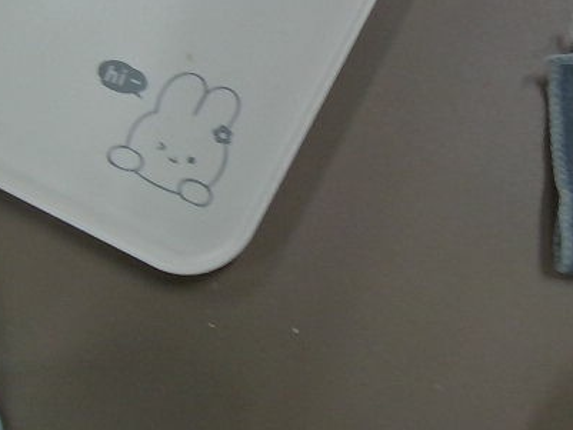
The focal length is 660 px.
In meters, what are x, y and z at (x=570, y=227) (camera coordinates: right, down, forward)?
(0.138, 0.006, 0.313)

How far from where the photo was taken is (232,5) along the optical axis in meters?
0.356

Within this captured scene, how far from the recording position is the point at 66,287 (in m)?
0.340

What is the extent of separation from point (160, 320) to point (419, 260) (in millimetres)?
133

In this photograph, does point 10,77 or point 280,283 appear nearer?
point 280,283

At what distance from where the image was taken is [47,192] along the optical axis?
0.346m

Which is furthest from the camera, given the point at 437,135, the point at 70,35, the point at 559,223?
the point at 70,35

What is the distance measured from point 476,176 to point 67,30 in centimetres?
23.1

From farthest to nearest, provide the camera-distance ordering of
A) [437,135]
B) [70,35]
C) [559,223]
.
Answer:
1. [70,35]
2. [437,135]
3. [559,223]

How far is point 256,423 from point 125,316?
8.4cm

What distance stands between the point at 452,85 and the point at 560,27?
6.7cm

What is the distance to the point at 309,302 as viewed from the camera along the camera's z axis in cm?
33.0

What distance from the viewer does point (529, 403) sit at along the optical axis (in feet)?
1.034

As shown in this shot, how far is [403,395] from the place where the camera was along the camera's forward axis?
0.320 metres

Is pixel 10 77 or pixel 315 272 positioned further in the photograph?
pixel 10 77

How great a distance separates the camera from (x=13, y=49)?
36.2 centimetres

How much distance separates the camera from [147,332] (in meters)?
0.334

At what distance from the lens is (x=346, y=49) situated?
34.0 cm

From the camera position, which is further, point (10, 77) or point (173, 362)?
point (10, 77)

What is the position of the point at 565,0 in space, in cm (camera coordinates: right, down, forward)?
(14.9, -11.5, 34.4)

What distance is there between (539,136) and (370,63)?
9.6cm

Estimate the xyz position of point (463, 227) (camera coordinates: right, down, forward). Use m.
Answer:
(0.090, 0.007, 0.330)

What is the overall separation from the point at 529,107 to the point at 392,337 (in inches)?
5.47
